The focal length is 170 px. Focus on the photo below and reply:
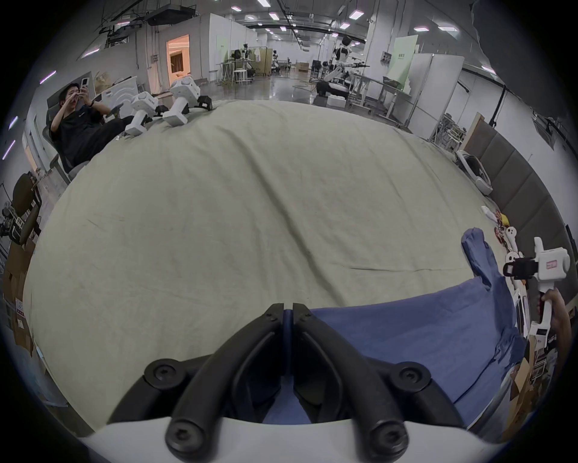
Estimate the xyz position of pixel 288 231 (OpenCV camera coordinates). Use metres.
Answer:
(0.000, -0.001, 0.221)

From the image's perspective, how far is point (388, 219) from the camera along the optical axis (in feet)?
0.84

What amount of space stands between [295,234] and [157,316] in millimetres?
196

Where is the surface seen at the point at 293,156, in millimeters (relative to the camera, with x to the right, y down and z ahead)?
(10, -158, 333)

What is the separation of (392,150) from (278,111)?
423 mm

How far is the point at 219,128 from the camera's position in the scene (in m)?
0.41

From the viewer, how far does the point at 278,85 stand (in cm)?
343.2

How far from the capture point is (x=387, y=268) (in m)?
0.20

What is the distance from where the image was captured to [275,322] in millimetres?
85

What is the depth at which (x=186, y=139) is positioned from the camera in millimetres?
369

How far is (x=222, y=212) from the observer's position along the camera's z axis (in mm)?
228

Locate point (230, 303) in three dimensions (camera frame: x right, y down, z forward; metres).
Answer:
(-0.061, 0.074, 0.162)

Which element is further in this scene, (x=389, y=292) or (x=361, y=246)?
(x=361, y=246)

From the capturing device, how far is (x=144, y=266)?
16.7cm

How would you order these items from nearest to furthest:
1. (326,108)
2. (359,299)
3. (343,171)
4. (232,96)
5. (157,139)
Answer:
(359,299), (343,171), (157,139), (326,108), (232,96)

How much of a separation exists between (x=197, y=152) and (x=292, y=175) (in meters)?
0.23

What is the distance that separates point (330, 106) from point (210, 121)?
293.6cm

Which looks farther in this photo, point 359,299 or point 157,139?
point 157,139

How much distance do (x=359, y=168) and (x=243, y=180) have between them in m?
0.24

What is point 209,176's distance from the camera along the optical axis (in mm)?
274

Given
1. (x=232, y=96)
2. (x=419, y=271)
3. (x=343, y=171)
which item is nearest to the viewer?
(x=419, y=271)

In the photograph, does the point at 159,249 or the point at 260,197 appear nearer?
the point at 159,249

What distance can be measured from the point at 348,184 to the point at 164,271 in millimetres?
319
